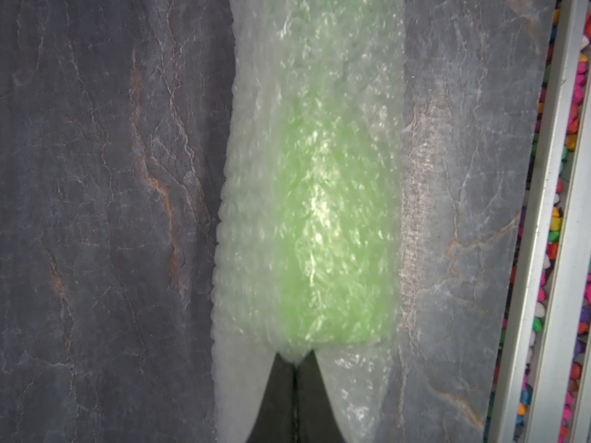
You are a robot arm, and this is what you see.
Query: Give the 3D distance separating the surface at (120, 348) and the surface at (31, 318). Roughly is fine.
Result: About 8 cm.
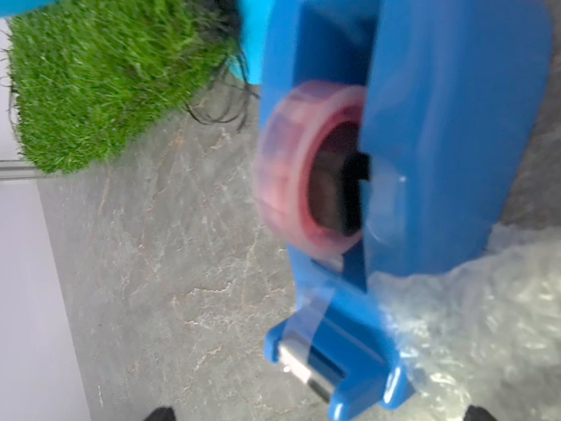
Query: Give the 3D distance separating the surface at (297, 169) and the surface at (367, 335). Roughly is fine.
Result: About 6 cm.
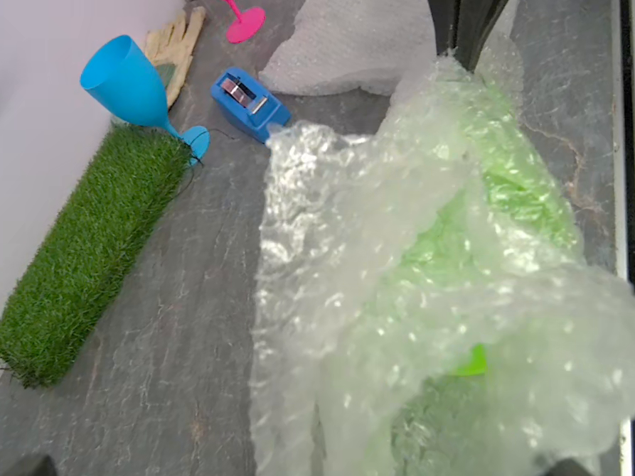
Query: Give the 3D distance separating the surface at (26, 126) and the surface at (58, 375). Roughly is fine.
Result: About 36 cm.
